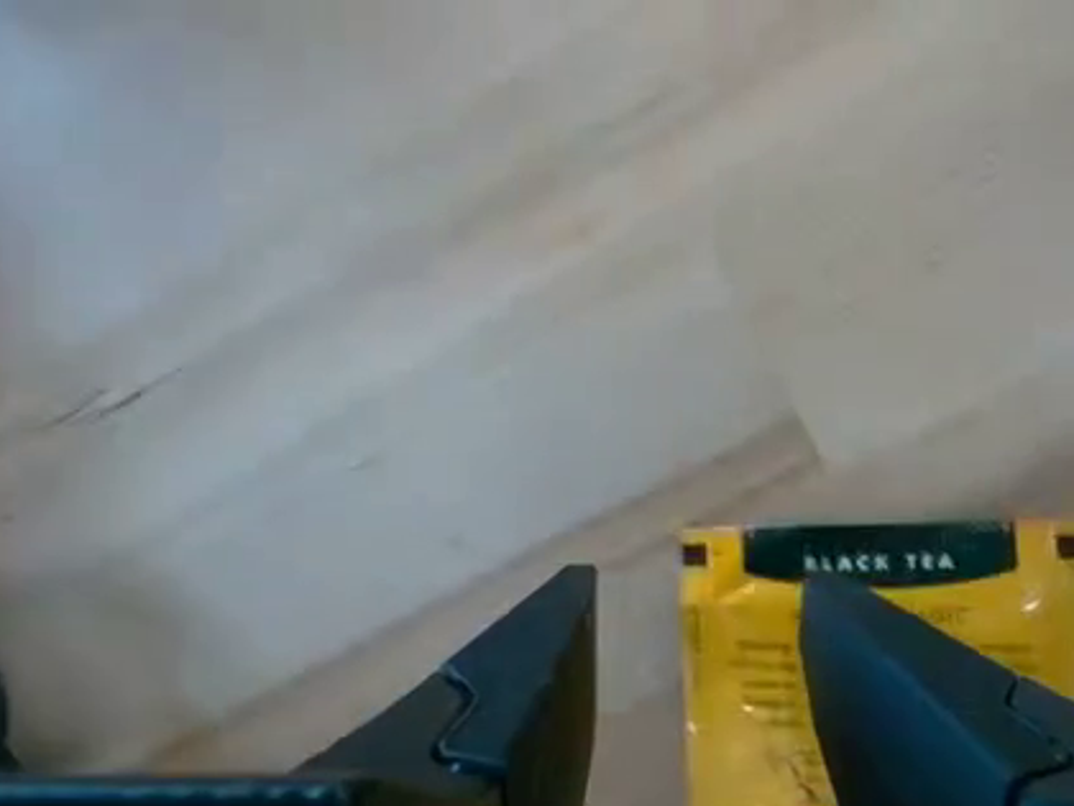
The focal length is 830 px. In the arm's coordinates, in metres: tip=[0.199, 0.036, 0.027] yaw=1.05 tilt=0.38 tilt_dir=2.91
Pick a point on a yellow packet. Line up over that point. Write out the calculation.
Yellow packet: pixel (993, 576)
Going straight down, the gripper lands at: (719, 588)
Error right in the picture ≈ 0.042 m
Error up in the picture ≈ 0.002 m
Picture right, in the arm's axes = (cos(yaw), sin(yaw)) = (cos(1.05), sin(1.05)) = (0.498, 0.867)
Picture up, in the arm's axes = (-sin(yaw), cos(yaw)) = (-0.867, 0.498)
Move = error right * picture right + error up * picture up = 0.042 * (0.498, 0.867) + 0.002 * (-0.867, 0.498) = (0.019, 0.037) m
New position = tip + move = (0.199, 0.036) + (0.019, 0.037) = (0.218, 0.073) m
Distance to move = sqrt(0.019^2 + 0.037^2) = 0.042 m
Lined up before the move (within 0.02 m)? 0.042 >= 0.02, so no
